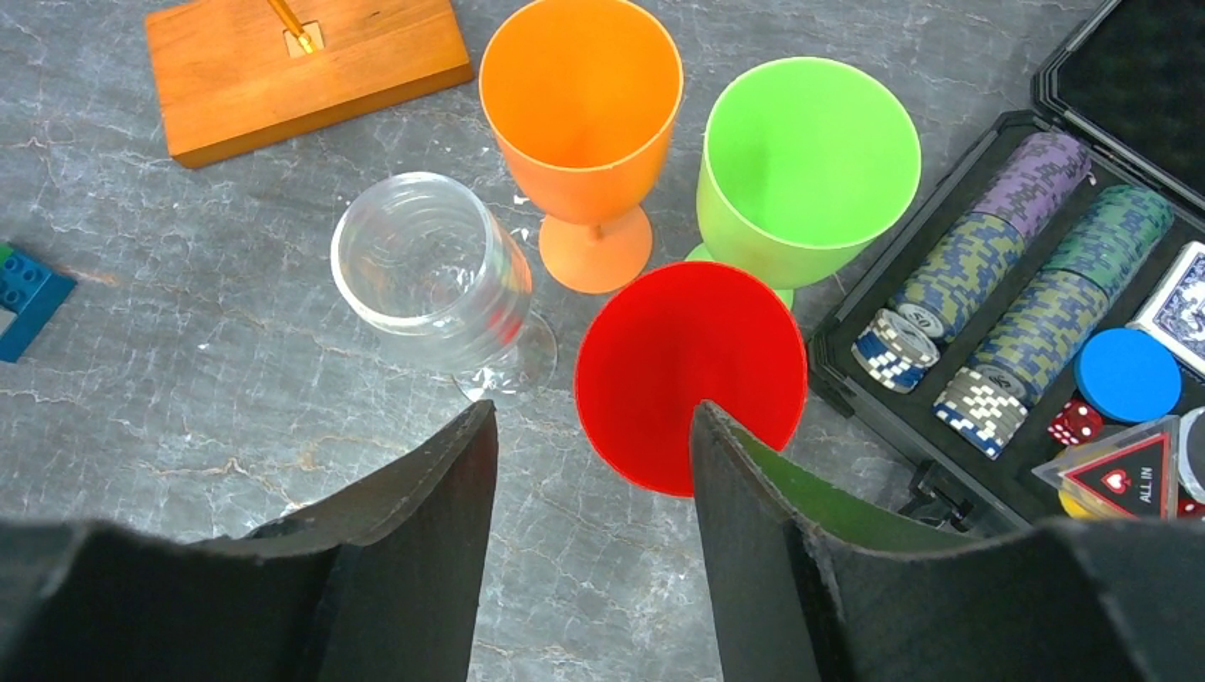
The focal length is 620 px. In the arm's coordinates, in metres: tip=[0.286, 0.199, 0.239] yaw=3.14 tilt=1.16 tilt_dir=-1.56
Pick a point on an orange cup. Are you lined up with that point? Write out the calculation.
Orange cup: pixel (583, 81)
Spot straight below the gripper: (599, 443)
Offset right in the picture: about -0.009 m
Offset up in the picture: about 0.176 m
Picture right, in the arm's axes = (cos(yaw), sin(yaw)) = (cos(3.14), sin(3.14)) = (-1.000, 0.002)
Picture up, in the arm's axes = (-sin(yaw), cos(yaw)) = (-0.002, -1.000)
Move = offset right * picture right + offset up * picture up = -0.009 * (-1.000, 0.002) + 0.176 * (-0.002, -1.000) = (0.009, -0.176) m
Target = tip + move = (0.286, 0.199) + (0.009, -0.176) = (0.295, 0.023) m
Distance to move = sqrt(0.009^2 + (-0.176)^2) = 0.176 m
Lined up (within 0.02 m)? 0.176 >= 0.02, so no
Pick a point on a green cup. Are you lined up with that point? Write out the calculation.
Green cup: pixel (809, 176)
Spot straight below the gripper: (599, 443)
Offset right in the picture: about 0.102 m
Offset up in the picture: about 0.136 m
Picture right, in the arm's axes = (cos(yaw), sin(yaw)) = (cos(3.14), sin(3.14)) = (-1.000, 0.002)
Picture up, in the arm's axes = (-sin(yaw), cos(yaw)) = (-0.002, -1.000)
Move = offset right * picture right + offset up * picture up = 0.102 * (-1.000, 0.002) + 0.136 * (-0.002, -1.000) = (-0.102, -0.136) m
Target = tip + move = (0.286, 0.199) + (-0.102, -0.136) = (0.184, 0.063) m
Distance to move = sqrt((-0.102)^2 + (-0.136)^2) = 0.170 m
Lined up (within 0.02 m)? 0.170 >= 0.02, so no
